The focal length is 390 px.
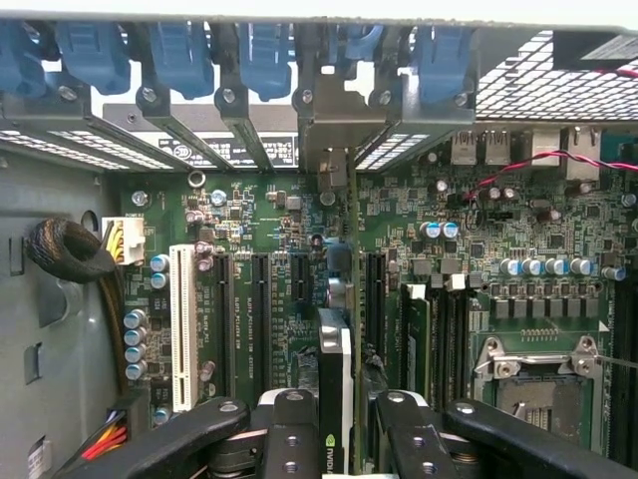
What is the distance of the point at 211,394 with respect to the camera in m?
0.214

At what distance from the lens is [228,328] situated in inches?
8.22

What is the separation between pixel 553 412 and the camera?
0.729 ft

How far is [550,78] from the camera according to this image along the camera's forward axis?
127 mm

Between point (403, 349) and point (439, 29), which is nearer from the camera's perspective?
point (439, 29)

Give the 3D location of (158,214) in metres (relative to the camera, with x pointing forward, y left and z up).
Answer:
(0.208, 0.085, 0.016)

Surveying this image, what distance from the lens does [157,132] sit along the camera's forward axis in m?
0.208

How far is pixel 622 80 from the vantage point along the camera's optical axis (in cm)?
12.8

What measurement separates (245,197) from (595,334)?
8.38 inches

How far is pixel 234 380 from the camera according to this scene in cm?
21.3

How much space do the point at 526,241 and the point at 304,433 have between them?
182 mm

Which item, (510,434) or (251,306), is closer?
(510,434)

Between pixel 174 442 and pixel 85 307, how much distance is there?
134mm

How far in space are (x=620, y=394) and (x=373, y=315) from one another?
0.153 metres

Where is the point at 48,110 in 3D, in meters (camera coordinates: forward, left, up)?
(0.099, 0.069, 0.034)

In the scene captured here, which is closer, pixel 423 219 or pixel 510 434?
pixel 510 434

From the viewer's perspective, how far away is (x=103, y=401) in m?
0.199

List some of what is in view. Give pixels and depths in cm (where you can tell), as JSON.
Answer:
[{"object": "green motherboard", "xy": [279, 260], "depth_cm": 21.3}, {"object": "gpu", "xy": [334, 398]}]
